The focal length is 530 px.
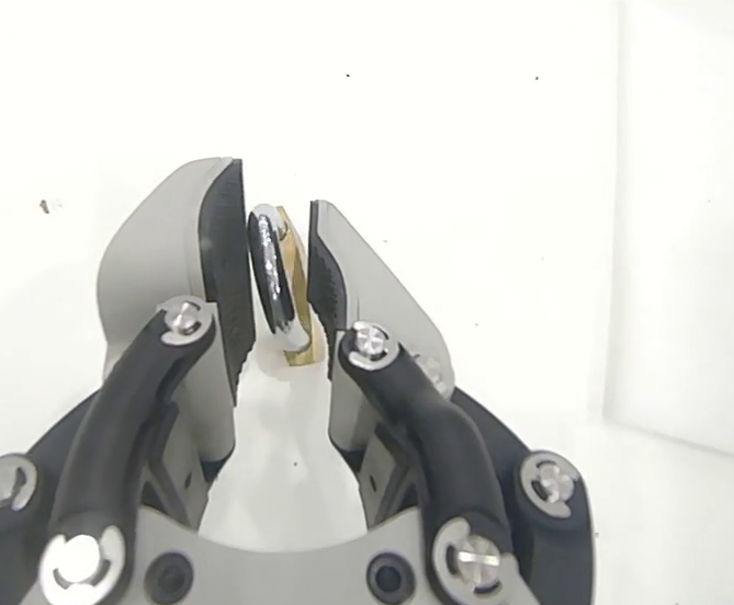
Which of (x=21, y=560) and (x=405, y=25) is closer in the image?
(x=21, y=560)

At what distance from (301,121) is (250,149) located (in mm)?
23

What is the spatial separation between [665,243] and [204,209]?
0.640 ft

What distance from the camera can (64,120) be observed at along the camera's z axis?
164mm

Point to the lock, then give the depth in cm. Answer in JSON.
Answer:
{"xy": [279, 287], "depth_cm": 11.9}

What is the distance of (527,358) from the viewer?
0.199 m

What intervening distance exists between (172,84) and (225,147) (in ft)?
0.105

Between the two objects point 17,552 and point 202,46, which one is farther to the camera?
point 202,46

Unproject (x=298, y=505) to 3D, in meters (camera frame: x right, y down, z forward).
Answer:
(-0.021, 0.062, 0.169)

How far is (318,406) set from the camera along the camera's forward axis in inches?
6.90

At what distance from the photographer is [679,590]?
201mm

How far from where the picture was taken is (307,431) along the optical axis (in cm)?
17.3

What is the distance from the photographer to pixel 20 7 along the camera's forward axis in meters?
0.165

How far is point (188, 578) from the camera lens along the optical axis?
64 mm

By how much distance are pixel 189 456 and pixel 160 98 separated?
139 mm

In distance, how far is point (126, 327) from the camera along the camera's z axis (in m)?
0.100

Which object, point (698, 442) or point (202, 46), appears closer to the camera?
point (202, 46)

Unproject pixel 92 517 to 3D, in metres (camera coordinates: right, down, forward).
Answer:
(-0.033, 0.027, 0.064)
